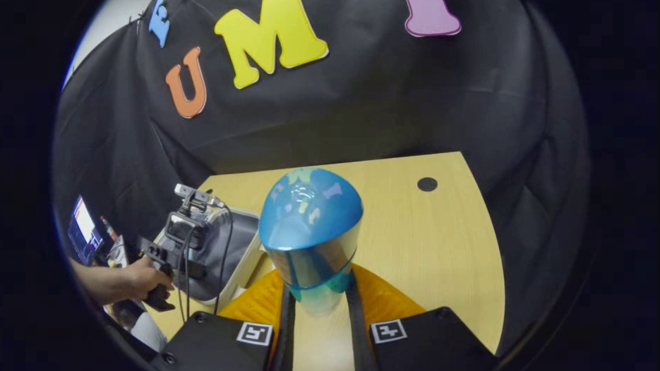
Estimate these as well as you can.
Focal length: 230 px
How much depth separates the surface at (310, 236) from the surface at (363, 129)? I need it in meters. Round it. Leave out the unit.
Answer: 0.64
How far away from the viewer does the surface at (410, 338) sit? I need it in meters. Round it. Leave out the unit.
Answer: 0.06
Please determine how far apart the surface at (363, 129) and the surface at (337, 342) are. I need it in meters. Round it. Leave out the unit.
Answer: 0.65
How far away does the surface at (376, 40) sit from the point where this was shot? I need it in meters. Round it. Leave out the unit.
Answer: 0.51
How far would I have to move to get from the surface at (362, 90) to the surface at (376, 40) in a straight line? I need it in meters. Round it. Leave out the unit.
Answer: 0.18
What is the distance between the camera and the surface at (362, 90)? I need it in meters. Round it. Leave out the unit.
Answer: 0.62
